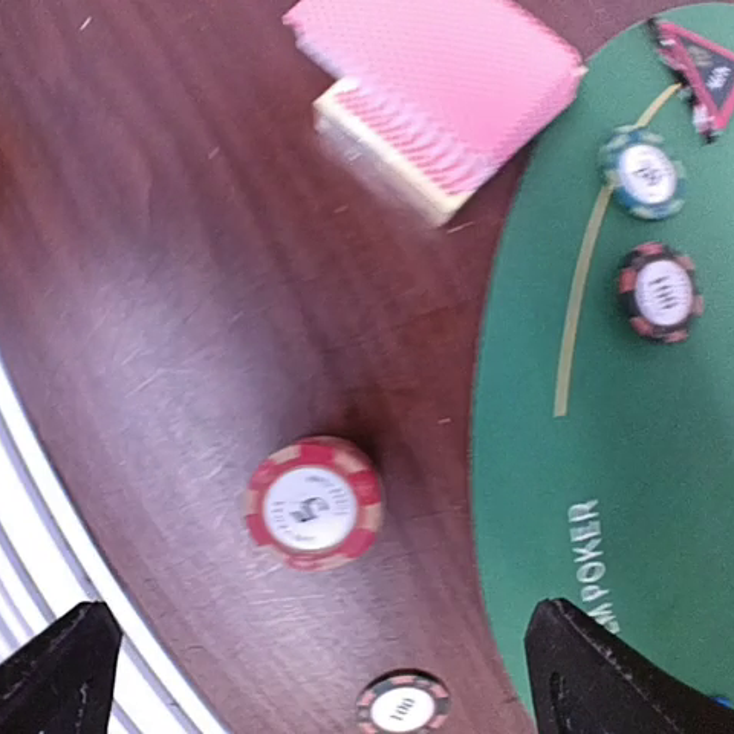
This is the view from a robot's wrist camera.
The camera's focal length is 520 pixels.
**Question:** Would pushing the pink-backed playing card near (457, 80) toward the gripper mean moving it rightward in the camera's view?
**Answer:** no

**Question:** Which sideways direction, left or right, would not bring the gripper nearer to the pink-backed playing card near (457, 80) as the camera sees it?
**Answer:** left

**Question:** If a level laser beam moves downward across the image from its top, which of the red chip near (315, 493) or the pink-backed playing card near (457, 80) does it cross first?
**Answer:** the pink-backed playing card

